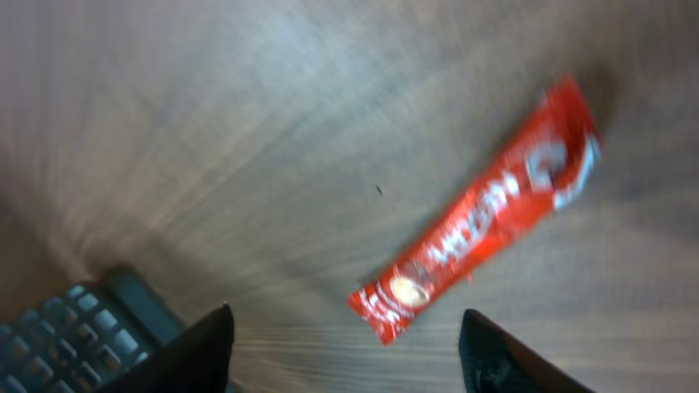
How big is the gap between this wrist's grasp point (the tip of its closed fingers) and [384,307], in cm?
9.5

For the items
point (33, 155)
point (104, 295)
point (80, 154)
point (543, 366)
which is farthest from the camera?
point (33, 155)

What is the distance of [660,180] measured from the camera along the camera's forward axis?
0.104 meters

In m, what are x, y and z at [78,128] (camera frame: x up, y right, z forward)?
(0.059, -0.235, 0.307)

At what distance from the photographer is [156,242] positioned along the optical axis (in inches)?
13.44

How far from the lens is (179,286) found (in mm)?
369

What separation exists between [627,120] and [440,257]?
0.080 m

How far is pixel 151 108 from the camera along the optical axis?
23.0cm

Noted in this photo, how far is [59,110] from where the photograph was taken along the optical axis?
0.310m

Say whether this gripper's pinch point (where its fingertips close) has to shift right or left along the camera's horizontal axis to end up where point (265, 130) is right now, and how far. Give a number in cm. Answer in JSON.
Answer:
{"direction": "left", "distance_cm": 4.1}

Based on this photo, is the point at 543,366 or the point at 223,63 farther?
the point at 223,63

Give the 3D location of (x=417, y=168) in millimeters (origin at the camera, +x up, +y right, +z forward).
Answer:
(11, 30, 146)

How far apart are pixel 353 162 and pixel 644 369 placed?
14.3 centimetres

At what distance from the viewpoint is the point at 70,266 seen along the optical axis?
2.020ft

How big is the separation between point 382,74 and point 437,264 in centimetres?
8.2

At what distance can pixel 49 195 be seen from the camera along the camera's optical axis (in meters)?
0.462

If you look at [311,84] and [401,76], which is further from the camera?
[311,84]

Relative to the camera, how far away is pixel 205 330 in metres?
0.078

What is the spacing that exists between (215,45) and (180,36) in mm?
26

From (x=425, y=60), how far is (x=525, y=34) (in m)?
0.032

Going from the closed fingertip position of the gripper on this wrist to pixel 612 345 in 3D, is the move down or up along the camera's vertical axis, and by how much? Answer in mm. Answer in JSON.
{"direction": "down", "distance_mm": 25}

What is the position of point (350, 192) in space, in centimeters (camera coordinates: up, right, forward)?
(0.1, 0.2, 17.3)

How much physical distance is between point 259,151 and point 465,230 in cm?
11.6

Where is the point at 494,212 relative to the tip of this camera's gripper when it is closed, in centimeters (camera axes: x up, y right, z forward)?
(2.9, 5.4, 3.4)

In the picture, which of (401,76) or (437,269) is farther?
(437,269)

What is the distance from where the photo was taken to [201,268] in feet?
1.030

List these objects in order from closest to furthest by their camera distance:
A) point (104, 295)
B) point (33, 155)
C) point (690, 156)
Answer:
point (690, 156) → point (104, 295) → point (33, 155)
